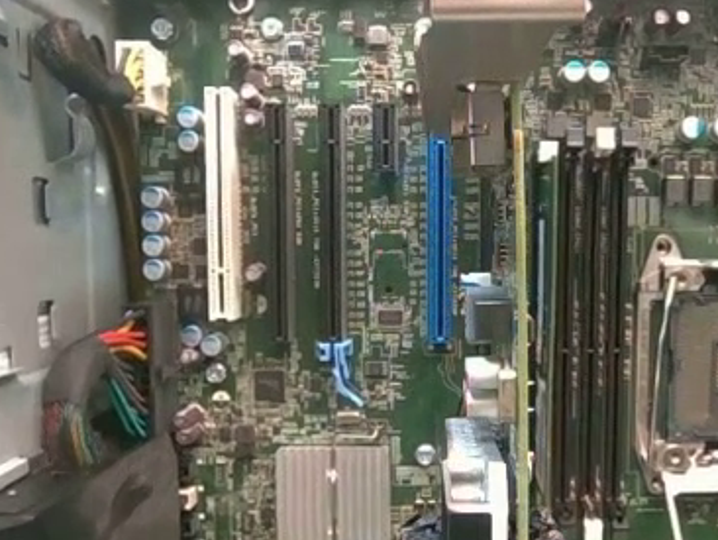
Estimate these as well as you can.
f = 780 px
Q1. Tell me the distance from the camera to the point at (216, 497). Answer in centimetres.
A1. 31.1 centimeters.

Q2. Tell me if the point at (338, 487) is nearer to the camera than 20 centimeters. (yes/no)
A2. No.

Q3. Can the camera see the motherboard right now? (yes/no)
A3. Yes.

